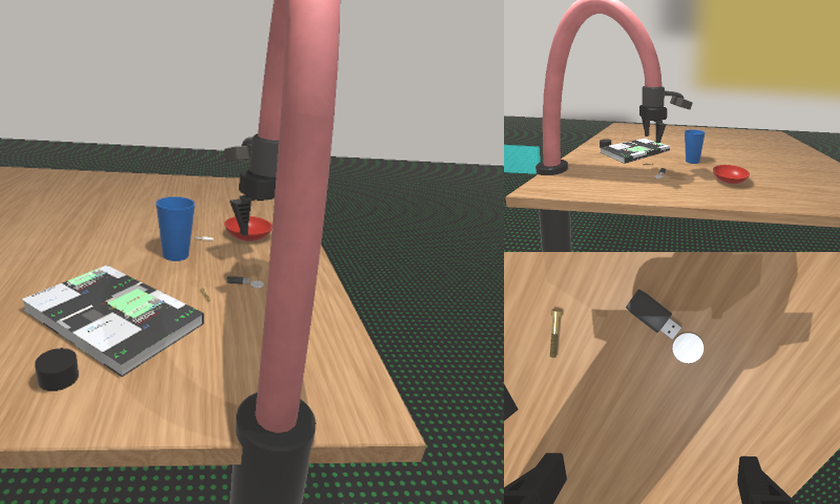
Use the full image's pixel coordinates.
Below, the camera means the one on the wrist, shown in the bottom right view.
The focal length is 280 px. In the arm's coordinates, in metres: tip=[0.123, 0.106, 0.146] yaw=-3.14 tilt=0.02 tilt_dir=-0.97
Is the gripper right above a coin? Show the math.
Coin: at (688, 347)
Going straight down, the gripper lands at: (671, 369)
Gap right in the image: about 0.013 m
Gap up in the image: about 0.019 m
Image right, in the arm's axes = (cos(yaw), sin(yaw)) = (cos(-3.14), sin(-3.14)) = (-1.000, -0.002)
Image up, in the arm's axes = (-sin(yaw), cos(yaw)) = (0.002, -1.000)
Move = gap right * image right + gap up * image up = 0.013 * (-1.000, -0.002) + 0.019 * (0.002, -1.000) = (-0.013, -0.019) m
Target = tip + move = (0.123, 0.106) + (-0.013, -0.019) = (0.110, 0.087) m
Length of the move = sqrt((-0.013)^2 + (-0.019)^2) = 0.023 m
Lined up (within 0.02 m)? 0.023 >= 0.02, so no
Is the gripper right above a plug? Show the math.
Plug: at (653, 313)
Going straight down, the gripper lands at: (671, 369)
Gap right in the image: about -0.013 m
Gap up in the image: about 0.046 m
Image right, in the arm's axes = (cos(yaw), sin(yaw)) = (cos(-3.14), sin(-3.14)) = (-1.000, -0.002)
Image up, in the arm's axes = (-sin(yaw), cos(yaw)) = (0.002, -1.000)
Move = gap right * image right + gap up * image up = -0.013 * (-1.000, -0.002) + 0.046 * (0.002, -1.000) = (0.013, -0.046) m
Target = tip + move = (0.123, 0.106) + (0.013, -0.046) = (0.136, 0.060) m
Length of the move = sqrt(0.013^2 + (-0.046)^2) = 0.048 m
Lined up (within 0.02 m)? 0.048 >= 0.02, so no
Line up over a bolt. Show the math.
Bolt: at (555, 331)
Going straight down, the gripper lands at: (671, 369)
Gap right in the image: about -0.089 m
Gap up in the image: about 0.031 m
Image right, in the arm's axes = (cos(yaw), sin(yaw)) = (cos(-3.14), sin(-3.14)) = (-1.000, -0.002)
Image up, in the arm's axes = (-sin(yaw), cos(yaw)) = (0.002, -1.000)
Move = gap right * image right + gap up * image up = -0.089 * (-1.000, -0.002) + 0.031 * (0.002, -1.000) = (0.089, -0.031) m
Target = tip + move = (0.123, 0.106) + (0.089, -0.031) = (0.212, 0.075) m
Length of the move = sqrt(0.089^2 + (-0.031)^2) = 0.094 m
Lined up already (within 0.02 m)? 0.094 >= 0.02, so no
